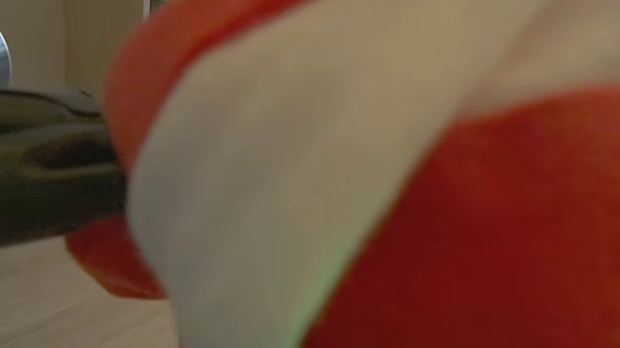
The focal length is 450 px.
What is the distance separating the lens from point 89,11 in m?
1.298

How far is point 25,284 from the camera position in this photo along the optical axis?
845 millimetres

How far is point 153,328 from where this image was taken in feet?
2.628

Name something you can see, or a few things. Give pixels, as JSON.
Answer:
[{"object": "cloth", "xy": [532, 251]}]

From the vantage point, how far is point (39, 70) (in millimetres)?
1437

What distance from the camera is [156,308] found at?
84.5 cm

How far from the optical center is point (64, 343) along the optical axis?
2.446 ft

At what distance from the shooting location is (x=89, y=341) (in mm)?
756

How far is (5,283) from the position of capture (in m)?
0.837
